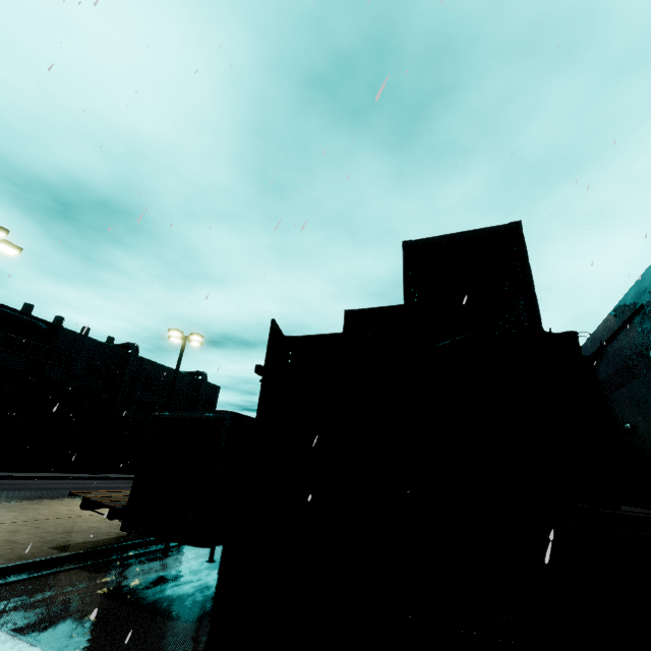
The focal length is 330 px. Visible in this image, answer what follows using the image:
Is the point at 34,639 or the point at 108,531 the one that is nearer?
the point at 34,639

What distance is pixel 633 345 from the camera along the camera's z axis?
1485 cm

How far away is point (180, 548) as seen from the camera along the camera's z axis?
37.6 feet

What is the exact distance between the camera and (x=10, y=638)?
5371mm

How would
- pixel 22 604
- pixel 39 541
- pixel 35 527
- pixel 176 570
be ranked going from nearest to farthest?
pixel 22 604, pixel 176 570, pixel 39 541, pixel 35 527

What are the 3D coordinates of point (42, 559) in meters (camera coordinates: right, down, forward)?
(-7.26, 6.01, 8.34)

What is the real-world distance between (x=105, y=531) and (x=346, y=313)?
463 inches

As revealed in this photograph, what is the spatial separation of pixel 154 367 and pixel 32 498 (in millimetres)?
29614

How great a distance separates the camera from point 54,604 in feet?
21.9

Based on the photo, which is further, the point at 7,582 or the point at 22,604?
the point at 7,582

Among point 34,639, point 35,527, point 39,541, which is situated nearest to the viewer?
point 34,639

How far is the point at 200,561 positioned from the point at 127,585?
2.65 meters

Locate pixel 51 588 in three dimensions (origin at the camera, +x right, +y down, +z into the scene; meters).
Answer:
(-6.24, 5.99, 7.41)

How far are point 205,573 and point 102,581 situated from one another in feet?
8.31

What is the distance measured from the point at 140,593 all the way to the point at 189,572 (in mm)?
1883

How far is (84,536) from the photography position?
430 inches

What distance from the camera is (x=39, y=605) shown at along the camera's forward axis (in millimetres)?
6570

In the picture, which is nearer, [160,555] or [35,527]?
[160,555]

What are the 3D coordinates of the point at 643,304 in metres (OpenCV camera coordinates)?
(13.07, -0.86, 13.38)

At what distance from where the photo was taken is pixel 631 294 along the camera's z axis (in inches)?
560

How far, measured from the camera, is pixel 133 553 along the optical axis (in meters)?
10.2

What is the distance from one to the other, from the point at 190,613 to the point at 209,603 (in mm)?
631

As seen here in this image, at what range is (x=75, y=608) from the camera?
6.57 metres
